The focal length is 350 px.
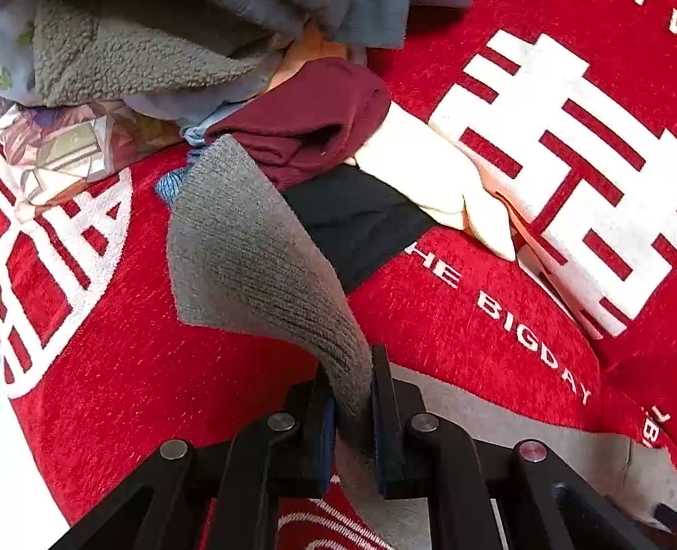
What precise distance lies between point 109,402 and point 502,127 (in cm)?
48.7

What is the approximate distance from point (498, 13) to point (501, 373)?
0.44m

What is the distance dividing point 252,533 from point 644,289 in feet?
1.64

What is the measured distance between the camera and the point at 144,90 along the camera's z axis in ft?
0.64

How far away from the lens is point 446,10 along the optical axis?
35.5 centimetres

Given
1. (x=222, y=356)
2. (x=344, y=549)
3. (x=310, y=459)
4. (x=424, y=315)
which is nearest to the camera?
(x=310, y=459)

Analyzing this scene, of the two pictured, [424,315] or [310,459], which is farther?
[424,315]

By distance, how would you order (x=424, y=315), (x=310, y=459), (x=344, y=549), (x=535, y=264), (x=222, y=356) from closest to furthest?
(x=310, y=459) < (x=344, y=549) < (x=222, y=356) < (x=424, y=315) < (x=535, y=264)

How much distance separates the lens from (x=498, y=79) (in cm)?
35.8

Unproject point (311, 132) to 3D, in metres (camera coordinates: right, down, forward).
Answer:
(-0.022, -0.110, 0.252)

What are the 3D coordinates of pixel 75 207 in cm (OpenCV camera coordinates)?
(-23.9, -5.8, 24.3)

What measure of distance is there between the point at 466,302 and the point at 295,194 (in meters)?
0.19

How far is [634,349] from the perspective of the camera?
351 mm

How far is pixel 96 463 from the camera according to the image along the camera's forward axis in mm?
159

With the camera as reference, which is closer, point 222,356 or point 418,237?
point 222,356

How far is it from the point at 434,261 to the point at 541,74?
0.948ft

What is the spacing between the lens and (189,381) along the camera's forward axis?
0.21m

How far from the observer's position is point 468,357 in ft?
0.92

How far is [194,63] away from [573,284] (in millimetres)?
484

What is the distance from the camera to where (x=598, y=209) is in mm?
336

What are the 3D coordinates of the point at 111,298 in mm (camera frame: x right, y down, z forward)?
(-171, 19, 222)

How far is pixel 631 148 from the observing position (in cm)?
29.5

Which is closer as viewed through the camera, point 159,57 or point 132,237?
point 159,57
